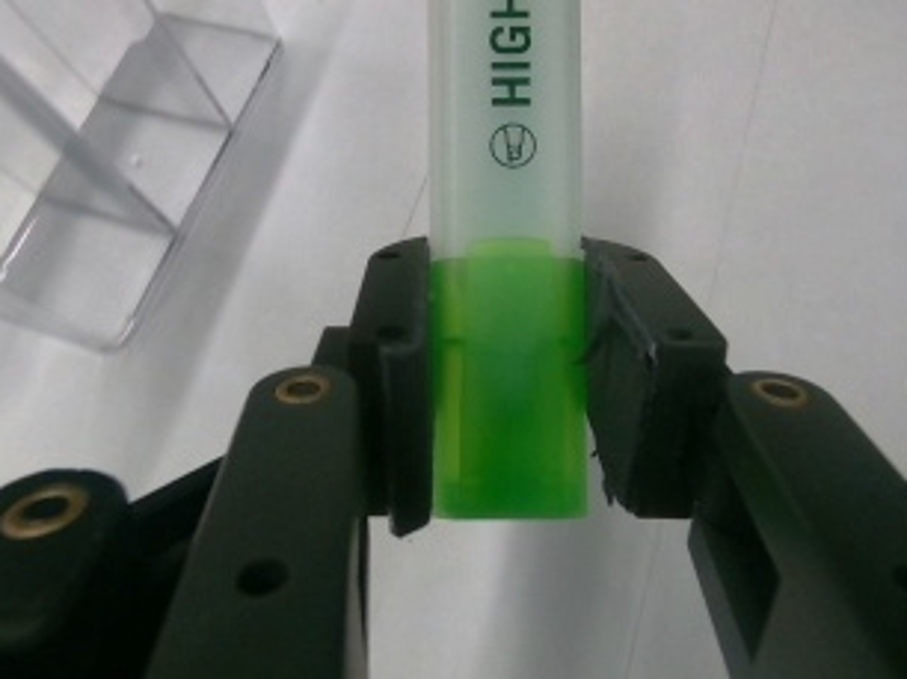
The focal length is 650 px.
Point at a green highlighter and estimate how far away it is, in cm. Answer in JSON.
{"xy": [508, 268], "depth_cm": 9.1}
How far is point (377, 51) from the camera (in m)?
0.224
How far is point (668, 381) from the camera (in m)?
0.080
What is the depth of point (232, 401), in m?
0.188
